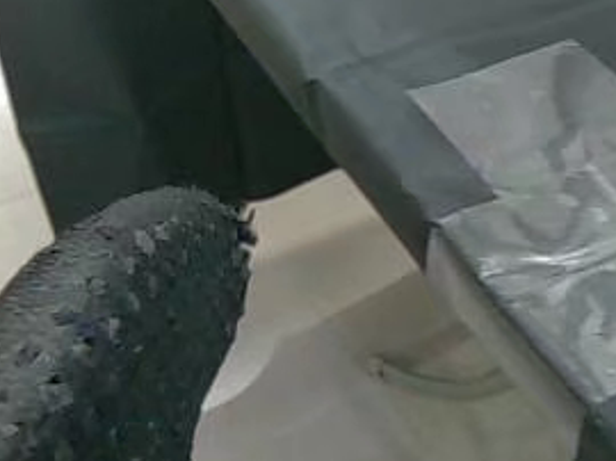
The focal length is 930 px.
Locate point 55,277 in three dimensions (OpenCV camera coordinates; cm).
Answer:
(-2.0, 0.4, 8.1)

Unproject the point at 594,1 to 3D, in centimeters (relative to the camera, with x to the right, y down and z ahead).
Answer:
(9.5, -7.6, 29.2)

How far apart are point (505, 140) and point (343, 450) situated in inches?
31.52

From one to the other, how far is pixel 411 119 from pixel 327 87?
33 millimetres

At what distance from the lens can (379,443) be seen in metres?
1.005

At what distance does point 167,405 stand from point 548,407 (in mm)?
127

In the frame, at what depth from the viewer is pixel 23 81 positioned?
875mm

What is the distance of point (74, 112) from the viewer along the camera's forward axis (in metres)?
0.881

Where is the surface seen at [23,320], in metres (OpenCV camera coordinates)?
(-0.021, 0.007, 0.076)

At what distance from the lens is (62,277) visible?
0.267ft

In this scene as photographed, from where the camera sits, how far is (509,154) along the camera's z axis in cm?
23.9

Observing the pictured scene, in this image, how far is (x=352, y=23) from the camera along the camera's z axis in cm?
29.4

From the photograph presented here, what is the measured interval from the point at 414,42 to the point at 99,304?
0.220 meters

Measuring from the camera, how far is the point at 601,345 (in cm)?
18.9

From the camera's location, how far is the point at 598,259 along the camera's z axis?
0.207 meters

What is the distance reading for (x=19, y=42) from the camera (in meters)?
0.849

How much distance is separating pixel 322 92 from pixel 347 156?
24 millimetres
